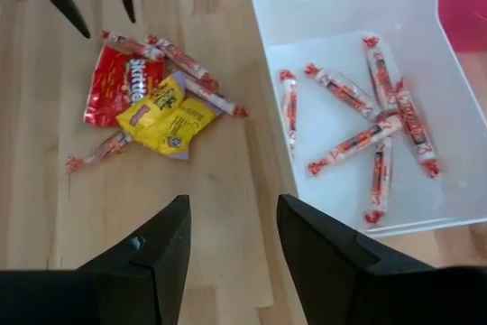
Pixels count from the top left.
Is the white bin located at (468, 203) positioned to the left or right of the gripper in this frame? Right
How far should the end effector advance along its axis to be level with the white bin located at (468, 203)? 7.8 cm
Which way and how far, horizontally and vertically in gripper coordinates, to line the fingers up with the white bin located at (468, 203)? 16.2 cm to the right / 4.1 cm down
